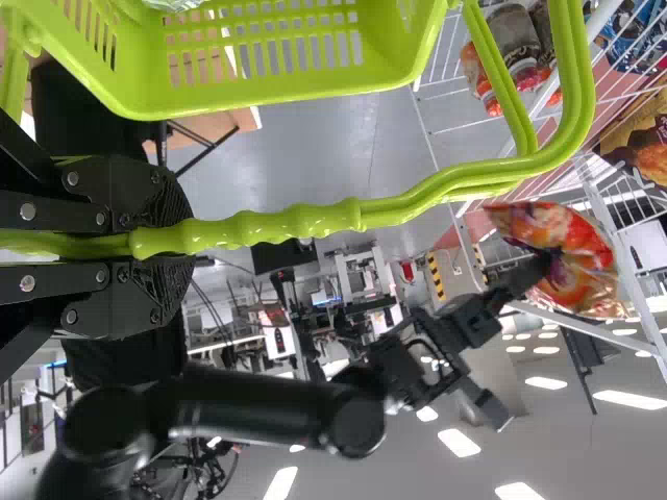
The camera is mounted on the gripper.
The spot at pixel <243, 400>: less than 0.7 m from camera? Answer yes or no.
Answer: Yes.
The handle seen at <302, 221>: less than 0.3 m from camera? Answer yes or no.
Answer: Yes.
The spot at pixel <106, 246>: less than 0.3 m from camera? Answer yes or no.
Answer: Yes.
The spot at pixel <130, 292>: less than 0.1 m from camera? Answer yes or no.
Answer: No.
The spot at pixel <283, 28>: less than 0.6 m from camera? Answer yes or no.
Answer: Yes.
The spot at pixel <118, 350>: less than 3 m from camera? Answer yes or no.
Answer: Yes.
